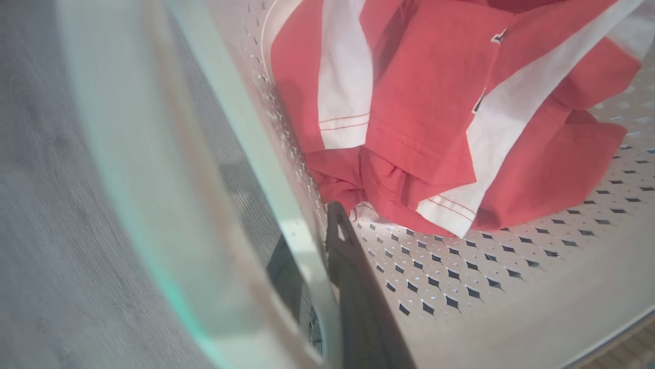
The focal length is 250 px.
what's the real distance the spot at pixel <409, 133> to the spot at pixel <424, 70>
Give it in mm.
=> 29 mm.
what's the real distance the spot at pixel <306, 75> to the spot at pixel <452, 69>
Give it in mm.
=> 67 mm.
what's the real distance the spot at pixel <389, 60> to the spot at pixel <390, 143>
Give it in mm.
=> 39 mm.
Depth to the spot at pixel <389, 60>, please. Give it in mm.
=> 117 mm.
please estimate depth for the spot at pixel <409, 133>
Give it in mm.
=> 123 mm.
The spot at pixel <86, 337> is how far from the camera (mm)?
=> 410 mm.
